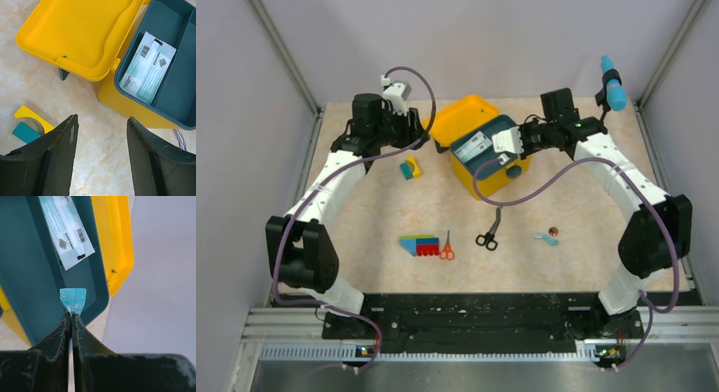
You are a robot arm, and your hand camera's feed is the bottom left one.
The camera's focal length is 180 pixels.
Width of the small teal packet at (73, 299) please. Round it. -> 2 cm
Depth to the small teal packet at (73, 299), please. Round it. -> 14 cm
